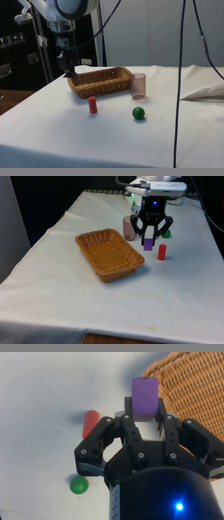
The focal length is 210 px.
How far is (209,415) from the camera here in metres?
0.41

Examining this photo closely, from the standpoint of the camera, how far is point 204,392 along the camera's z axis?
37.8 cm

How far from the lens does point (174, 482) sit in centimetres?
11.1

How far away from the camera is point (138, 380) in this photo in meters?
0.20

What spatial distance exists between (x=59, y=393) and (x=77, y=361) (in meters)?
0.07

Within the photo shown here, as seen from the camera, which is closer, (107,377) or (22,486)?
(107,377)

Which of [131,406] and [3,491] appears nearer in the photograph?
[131,406]

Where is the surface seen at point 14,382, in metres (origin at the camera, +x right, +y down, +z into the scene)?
(-0.165, -0.096, 0.362)

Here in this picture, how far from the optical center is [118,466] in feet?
0.45

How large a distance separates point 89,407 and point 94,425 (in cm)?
4.9

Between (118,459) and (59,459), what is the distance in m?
0.36

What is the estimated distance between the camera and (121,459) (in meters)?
0.14

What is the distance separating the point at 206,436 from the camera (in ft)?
0.54

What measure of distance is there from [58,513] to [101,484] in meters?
0.17

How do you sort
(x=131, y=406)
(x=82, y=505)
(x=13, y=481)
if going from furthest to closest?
(x=82, y=505) → (x=13, y=481) → (x=131, y=406)

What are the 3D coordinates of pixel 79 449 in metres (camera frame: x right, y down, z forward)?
(-0.024, 0.007, 0.154)

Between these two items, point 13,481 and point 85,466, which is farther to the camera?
point 13,481

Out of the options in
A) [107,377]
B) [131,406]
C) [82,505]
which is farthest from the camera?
[82,505]

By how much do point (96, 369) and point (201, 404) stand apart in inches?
7.93

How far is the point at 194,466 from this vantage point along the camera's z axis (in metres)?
0.14

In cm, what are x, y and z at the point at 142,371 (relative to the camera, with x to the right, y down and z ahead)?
(5.1, -11.6, 36.0)

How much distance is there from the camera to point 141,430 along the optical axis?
0.43 meters

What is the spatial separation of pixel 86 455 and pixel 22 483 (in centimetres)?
42.9
